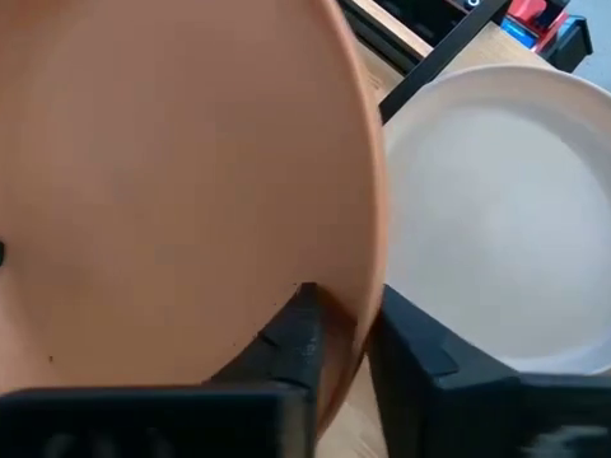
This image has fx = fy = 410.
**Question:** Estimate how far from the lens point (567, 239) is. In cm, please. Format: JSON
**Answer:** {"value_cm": 24.8}

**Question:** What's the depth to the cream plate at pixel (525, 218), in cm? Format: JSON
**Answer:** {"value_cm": 25.2}

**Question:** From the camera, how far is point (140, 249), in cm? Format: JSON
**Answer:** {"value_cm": 15.2}

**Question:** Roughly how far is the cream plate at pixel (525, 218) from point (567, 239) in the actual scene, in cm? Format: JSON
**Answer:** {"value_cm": 2.7}

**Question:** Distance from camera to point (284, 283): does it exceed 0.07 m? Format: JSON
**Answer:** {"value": true}

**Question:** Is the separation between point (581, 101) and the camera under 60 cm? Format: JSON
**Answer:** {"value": true}

